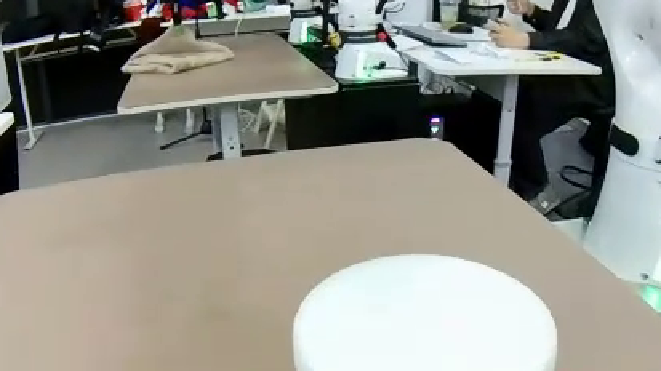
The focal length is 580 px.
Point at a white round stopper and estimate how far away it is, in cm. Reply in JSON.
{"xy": [424, 354], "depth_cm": 10.1}
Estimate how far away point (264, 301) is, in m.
0.418
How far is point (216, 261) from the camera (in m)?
0.467
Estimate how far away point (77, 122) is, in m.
4.035
